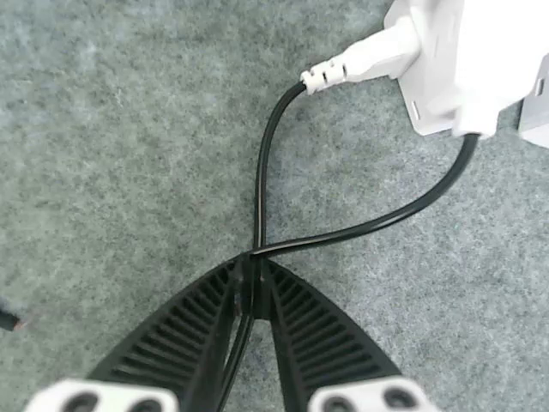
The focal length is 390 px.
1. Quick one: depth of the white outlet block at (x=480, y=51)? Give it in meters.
0.100 m
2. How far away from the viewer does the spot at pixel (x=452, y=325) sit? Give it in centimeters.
14.8 cm
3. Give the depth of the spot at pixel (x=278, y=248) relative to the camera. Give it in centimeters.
12.3 cm
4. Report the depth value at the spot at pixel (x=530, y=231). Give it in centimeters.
15.7 cm
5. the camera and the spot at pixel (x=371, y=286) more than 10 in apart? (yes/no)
no
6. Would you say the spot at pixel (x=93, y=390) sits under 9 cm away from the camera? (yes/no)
yes
